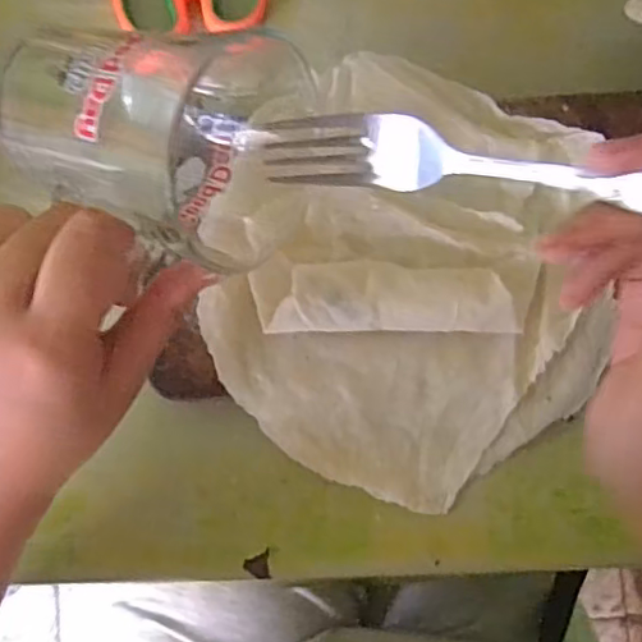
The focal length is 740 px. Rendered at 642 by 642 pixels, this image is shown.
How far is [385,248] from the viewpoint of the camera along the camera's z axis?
1.154ft

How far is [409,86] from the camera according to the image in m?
0.355

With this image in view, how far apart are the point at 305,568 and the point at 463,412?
104mm

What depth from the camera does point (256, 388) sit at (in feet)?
1.115

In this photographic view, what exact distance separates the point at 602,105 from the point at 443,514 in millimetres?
212

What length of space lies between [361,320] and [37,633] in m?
0.960

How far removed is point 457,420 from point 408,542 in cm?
6.2

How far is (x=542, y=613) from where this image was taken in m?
0.489

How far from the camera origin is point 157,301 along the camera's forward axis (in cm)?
25.5

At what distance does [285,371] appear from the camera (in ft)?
1.117

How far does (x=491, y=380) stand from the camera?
0.337m

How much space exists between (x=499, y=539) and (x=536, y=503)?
0.087 feet

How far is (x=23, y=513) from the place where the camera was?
0.266m

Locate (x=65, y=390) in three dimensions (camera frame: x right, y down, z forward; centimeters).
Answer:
(-7.9, 2.3, 23.3)

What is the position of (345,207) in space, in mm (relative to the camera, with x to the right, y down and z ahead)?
(13, -51, 345)

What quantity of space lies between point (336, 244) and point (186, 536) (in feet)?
0.505

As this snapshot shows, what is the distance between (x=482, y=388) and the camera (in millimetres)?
337

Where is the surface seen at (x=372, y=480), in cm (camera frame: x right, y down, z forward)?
(2.5, 7.7, 34.5)
